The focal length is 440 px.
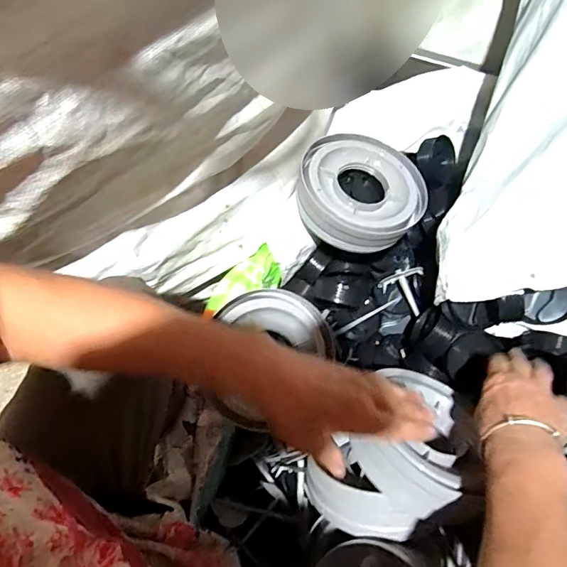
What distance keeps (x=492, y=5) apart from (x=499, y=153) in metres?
0.463

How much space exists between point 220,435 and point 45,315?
0.310 meters

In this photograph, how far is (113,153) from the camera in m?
0.361

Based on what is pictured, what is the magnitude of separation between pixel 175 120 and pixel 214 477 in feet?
1.326

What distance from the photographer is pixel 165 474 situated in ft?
1.624

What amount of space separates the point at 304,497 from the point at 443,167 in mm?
513

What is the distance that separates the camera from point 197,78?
1.268 ft

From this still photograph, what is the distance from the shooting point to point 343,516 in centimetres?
43.2

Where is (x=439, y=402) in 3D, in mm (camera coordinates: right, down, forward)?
(177, 135, 498)

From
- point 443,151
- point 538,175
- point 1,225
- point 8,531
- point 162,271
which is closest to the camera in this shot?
point 8,531

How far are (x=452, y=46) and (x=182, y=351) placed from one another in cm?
76.3

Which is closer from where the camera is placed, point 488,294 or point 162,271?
point 488,294

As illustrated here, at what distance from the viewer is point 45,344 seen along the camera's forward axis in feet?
0.990

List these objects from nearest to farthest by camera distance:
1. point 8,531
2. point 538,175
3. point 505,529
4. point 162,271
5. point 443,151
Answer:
1. point 8,531
2. point 505,529
3. point 538,175
4. point 162,271
5. point 443,151

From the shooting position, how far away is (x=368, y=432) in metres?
0.338

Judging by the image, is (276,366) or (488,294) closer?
(276,366)

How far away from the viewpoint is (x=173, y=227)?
1.768 feet

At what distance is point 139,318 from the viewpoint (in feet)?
1.031

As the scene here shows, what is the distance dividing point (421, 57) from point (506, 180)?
15.61 inches

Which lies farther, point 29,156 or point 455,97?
point 455,97

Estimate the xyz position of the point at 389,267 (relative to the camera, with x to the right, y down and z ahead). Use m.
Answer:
(0.161, -0.024, 0.666)

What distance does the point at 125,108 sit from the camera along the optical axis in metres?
0.344

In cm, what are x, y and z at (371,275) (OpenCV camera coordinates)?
(13.9, -1.3, 68.9)
